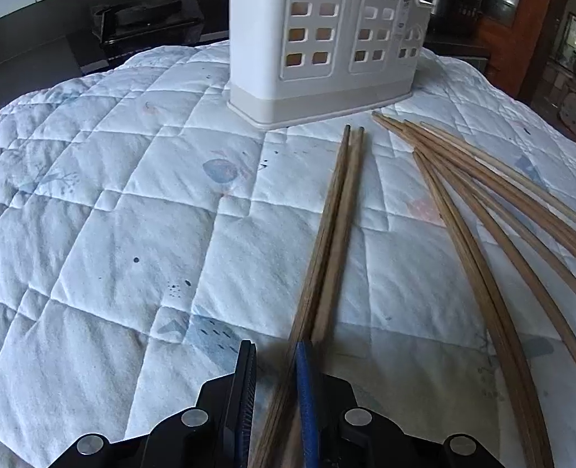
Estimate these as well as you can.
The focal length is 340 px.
Operator: What's the straight distance from point (266, 323) over to the white utensil holder seen at (323, 55)? I need it in centimeters.
Robot: About 19.3 centimeters
Operator: Tell me the distance between point (121, 146) and the quilted cloth seen at (78, 250). I need it in centimeters.
Robot: About 9.8 centimeters
Operator: Work out how far point (351, 228) is from the camera's viewpoint. I need it in centimeters.
Robot: About 18.4 centimeters
Operator: i need the depth for point (98, 220)
I need it in centimeters.
Robot: About 17.5 centimeters
Operator: Is the distance from the camera to the white utensil holder seen at (323, 55) greater than the distance to the quilted cloth seen at (78, 250)?
Robot: Yes
Operator: Is point (121, 146) nearer to the camera than point (490, 409), or the other way round?
Robot: Point (490, 409)
